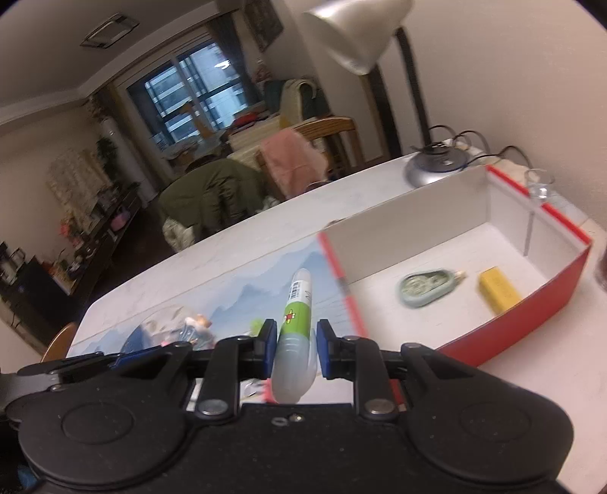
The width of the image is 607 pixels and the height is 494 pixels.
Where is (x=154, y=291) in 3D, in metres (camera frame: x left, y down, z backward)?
(0.356, 0.077, -0.634)

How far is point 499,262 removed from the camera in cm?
32.8

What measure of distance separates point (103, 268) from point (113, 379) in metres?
3.414

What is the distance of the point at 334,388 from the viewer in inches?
12.07

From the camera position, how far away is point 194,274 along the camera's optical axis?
61.2cm

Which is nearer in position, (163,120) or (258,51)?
(258,51)

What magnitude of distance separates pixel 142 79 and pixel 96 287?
11.449ft

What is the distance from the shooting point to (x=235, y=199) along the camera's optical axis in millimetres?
1278

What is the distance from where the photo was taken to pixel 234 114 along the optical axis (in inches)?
165.04

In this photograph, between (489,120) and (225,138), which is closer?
(489,120)

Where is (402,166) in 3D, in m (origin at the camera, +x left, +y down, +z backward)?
(-0.247, -0.221, -0.615)

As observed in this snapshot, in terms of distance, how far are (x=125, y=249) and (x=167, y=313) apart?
3416mm

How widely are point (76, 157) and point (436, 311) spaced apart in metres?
4.446

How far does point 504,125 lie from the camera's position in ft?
1.582

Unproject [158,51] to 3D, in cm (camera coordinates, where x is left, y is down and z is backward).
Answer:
(228.7, -339.1, -326.6)

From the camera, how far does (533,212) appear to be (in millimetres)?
261

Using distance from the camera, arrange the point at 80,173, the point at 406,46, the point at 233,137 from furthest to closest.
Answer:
the point at 80,173, the point at 233,137, the point at 406,46

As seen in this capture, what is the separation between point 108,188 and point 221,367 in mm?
4567

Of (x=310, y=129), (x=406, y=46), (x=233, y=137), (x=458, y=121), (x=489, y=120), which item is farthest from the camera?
(x=233, y=137)

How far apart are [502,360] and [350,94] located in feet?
6.792

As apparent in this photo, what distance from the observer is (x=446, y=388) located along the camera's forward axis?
59 mm

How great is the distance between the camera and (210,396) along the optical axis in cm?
6.1

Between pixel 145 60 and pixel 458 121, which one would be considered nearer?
pixel 458 121
